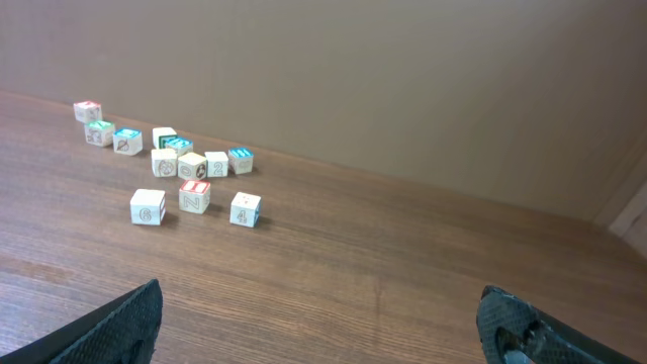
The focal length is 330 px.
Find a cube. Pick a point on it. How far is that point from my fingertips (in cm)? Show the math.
Where the fingertips would meet: pixel (319, 301), depth ≈ 9.5 cm
Cube: pixel (147, 201), depth ≈ 36.3 cm
Ahead = object depth - fingertip depth = 36.3 - 9.5 = 26.8 cm
Right of the fingertips ≈ -19.3 cm
Down from the fingertips ≈ -1.2 cm
Total distance = √(ahead² + right² + down²) = √(26.8² + (-19.3)² + (-1.2)²) = 33.0 cm
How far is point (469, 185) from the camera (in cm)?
63.1
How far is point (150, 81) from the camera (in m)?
0.60
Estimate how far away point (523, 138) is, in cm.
58.2
